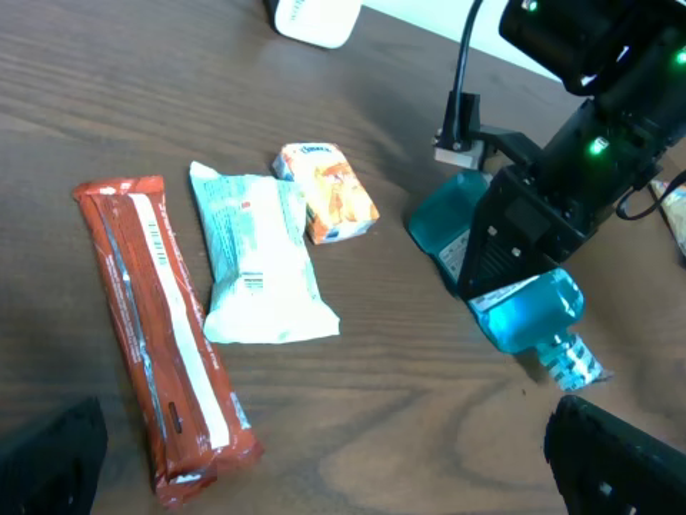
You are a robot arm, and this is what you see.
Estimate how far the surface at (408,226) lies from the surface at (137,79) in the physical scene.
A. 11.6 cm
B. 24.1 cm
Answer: B
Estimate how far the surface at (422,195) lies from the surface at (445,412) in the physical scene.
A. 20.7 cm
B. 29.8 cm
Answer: A
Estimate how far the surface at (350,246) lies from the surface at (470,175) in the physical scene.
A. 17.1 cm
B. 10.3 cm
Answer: B
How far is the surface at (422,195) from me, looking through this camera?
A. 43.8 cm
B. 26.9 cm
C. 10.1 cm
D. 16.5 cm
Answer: A
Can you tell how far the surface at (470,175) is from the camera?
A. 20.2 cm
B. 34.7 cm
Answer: B
